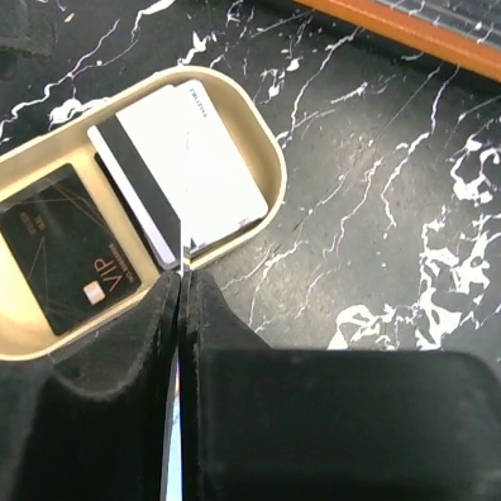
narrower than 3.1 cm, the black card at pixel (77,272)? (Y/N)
N.
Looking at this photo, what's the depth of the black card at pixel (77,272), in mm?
283 mm.
